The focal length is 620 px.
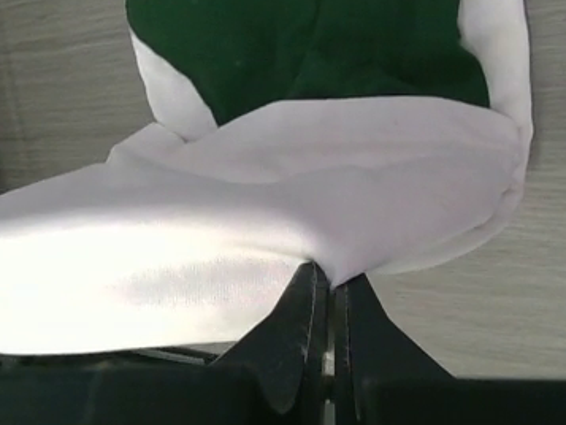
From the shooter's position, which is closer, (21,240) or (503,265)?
(21,240)

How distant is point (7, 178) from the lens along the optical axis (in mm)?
527

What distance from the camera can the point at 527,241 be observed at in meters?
0.31

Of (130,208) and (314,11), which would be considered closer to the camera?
(130,208)

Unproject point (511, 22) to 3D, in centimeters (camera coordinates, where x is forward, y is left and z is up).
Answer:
(28.4, -10.8, 9.0)

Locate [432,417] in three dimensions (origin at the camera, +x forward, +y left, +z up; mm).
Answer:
(33, -8, -11)

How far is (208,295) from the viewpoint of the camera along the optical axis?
0.538ft

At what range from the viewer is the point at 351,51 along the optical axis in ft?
1.03

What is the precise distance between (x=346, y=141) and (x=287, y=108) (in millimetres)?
52

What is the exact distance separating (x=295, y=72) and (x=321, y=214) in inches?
7.89

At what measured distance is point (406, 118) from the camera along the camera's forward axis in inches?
11.61

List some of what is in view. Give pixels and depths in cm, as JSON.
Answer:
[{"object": "white cloth", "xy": [202, 246], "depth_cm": 16.3}]

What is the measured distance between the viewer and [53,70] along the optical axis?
0.46 meters

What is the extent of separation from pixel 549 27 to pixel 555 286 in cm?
13.1

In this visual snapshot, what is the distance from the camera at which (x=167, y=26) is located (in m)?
0.37

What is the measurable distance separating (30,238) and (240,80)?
0.20 meters

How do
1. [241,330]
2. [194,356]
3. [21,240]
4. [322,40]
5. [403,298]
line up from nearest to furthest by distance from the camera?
[241,330] → [21,240] → [322,40] → [403,298] → [194,356]

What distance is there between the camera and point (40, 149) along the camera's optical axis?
19.44 inches
